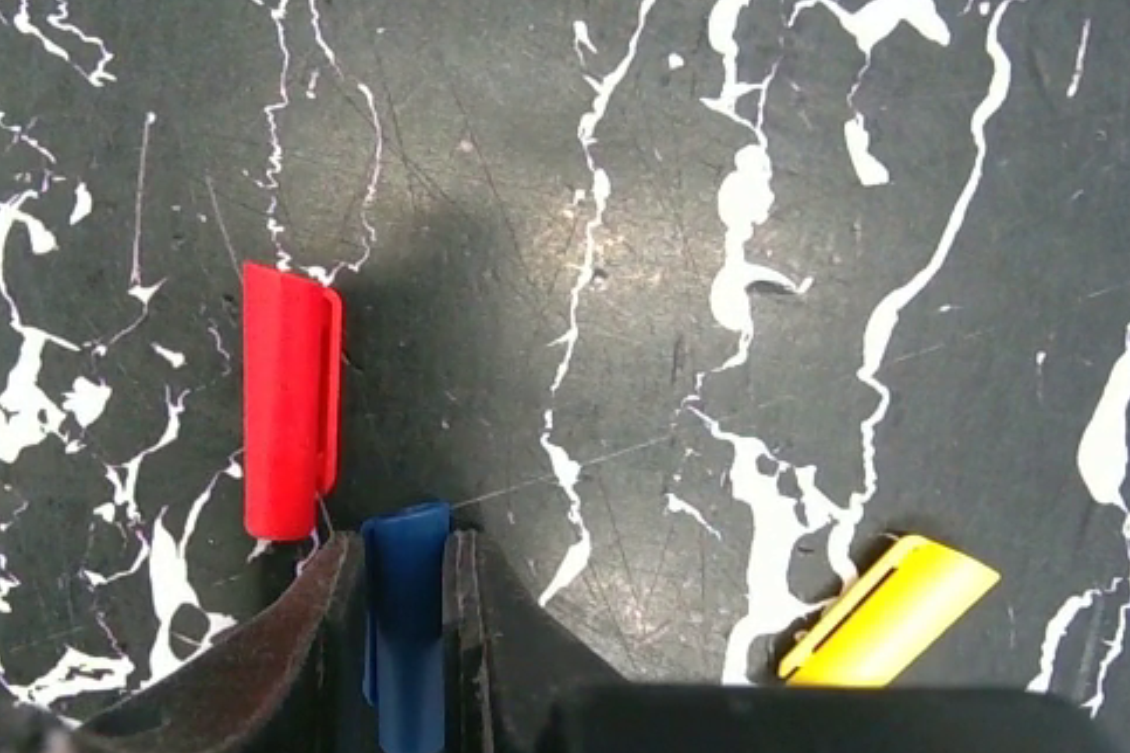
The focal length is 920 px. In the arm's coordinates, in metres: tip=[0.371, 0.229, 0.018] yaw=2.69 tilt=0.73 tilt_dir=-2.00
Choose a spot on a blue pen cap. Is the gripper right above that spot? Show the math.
Blue pen cap: pixel (403, 543)
Spot straight below the gripper: (410, 549)
Error right in the image ≈ -0.001 m
Error up in the image ≈ 0.002 m
Image right, in the arm's axes = (cos(yaw), sin(yaw)) = (cos(2.69), sin(2.69)) = (-0.900, 0.436)
Image up, in the arm's axes = (-sin(yaw), cos(yaw)) = (-0.436, -0.900)
Move = error right × image right + error up × image up = -0.001 × (-0.900, 0.436) + 0.002 × (-0.436, -0.900) = (0.000, -0.002) m
Target = tip + move = (0.371, 0.229) + (0.000, -0.002) = (0.371, 0.227) m
Distance to move = √(0.000² + (-0.002)²) = 0.002 m
Lined up (within 0.02 m)? 0.002 < 0.02, so yes
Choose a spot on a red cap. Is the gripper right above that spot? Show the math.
Red cap: pixel (295, 319)
Spot straight below the gripper: (410, 549)
Error right in the image ≈ -0.016 m
Error up in the image ≈ 0.037 m
Image right, in the arm's axes = (cos(yaw), sin(yaw)) = (cos(2.69), sin(2.69)) = (-0.900, 0.436)
Image up, in the arm's axes = (-sin(yaw), cos(yaw)) = (-0.436, -0.900)
Move = error right × image right + error up × image up = -0.016 × (-0.900, 0.436) + 0.037 × (-0.436, -0.900) = (-0.002, -0.040) m
Target = tip + move = (0.371, 0.229) + (-0.002, -0.040) = (0.369, 0.189) m
Distance to move = √((-0.002)² + (-0.040)²) = 0.040 m
Lined up (within 0.02 m)? 0.040 ≥ 0.02, so no
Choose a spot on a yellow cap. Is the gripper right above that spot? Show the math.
Yellow cap: pixel (892, 613)
Spot straight below the gripper: (410, 549)
Error right in the image ≈ 0.078 m
Error up in the image ≈ -0.010 m
Image right, in the arm's axes = (cos(yaw), sin(yaw)) = (cos(2.69), sin(2.69)) = (-0.900, 0.436)
Image up, in the arm's axes = (-sin(yaw), cos(yaw)) = (-0.436, -0.900)
Move = error right × image right + error up × image up = 0.078 × (-0.900, 0.436) + (-0.010) × (-0.436, -0.900) = (-0.066, 0.043) m
Target = tip + move = (0.371, 0.229) + (-0.066, 0.043) = (0.305, 0.272) m
Distance to move = √((-0.066)² + 0.043²) = 0.079 m
Lined up (within 0.02 m)? 0.079 ≥ 0.02, so no
